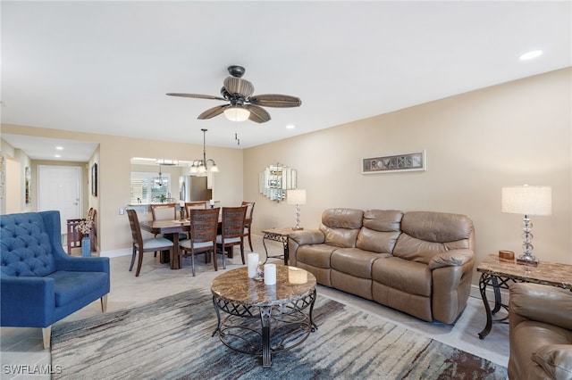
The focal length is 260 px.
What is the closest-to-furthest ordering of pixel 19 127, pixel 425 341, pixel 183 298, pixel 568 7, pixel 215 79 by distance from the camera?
pixel 568 7, pixel 425 341, pixel 215 79, pixel 183 298, pixel 19 127

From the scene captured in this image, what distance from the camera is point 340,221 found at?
3.95m

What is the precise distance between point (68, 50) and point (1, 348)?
245 centimetres

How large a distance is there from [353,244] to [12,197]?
711cm

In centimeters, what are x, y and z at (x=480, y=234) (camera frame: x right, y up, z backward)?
(223, -51, -298)

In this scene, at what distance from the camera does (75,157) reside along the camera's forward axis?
7.34 meters

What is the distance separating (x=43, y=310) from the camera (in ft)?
6.61

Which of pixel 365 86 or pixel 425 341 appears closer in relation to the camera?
pixel 425 341

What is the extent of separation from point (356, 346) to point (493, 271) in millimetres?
1309

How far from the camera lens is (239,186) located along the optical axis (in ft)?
22.8

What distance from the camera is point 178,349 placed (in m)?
2.10

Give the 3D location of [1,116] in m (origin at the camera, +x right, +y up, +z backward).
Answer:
(-4.09, 1.06, -3.74)

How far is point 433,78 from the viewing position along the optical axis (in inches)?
105

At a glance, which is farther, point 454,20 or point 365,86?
point 365,86

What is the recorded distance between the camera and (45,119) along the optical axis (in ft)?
12.9

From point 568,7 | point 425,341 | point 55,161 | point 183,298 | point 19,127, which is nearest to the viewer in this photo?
point 568,7

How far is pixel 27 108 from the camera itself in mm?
3406

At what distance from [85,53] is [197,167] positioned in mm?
3054

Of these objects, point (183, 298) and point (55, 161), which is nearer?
point (183, 298)

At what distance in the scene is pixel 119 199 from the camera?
205 inches

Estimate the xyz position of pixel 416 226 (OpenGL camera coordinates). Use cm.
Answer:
(159, -44, -318)

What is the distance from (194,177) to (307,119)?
397 centimetres

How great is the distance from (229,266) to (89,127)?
3.36 meters
